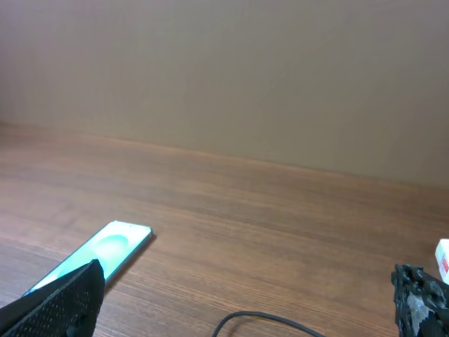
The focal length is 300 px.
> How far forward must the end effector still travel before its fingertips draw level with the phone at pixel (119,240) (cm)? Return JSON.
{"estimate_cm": 24.4}
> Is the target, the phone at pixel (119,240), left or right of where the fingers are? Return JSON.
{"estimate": "left"}
